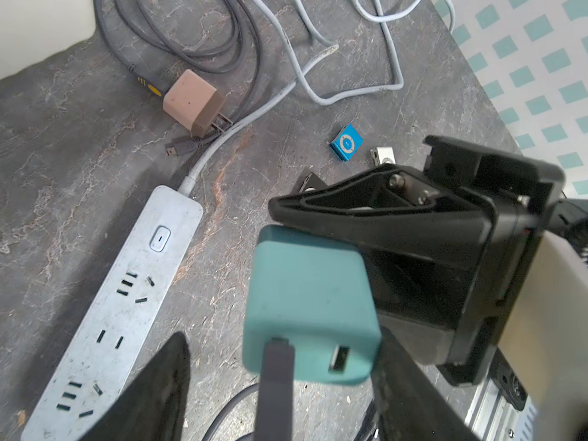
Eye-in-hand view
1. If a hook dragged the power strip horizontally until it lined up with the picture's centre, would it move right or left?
right
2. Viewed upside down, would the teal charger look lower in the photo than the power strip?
yes
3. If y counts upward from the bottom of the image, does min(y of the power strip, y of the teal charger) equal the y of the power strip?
yes
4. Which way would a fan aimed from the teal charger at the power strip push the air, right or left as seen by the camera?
left
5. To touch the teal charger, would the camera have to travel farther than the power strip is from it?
no
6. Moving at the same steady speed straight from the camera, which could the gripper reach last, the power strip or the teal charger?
the power strip
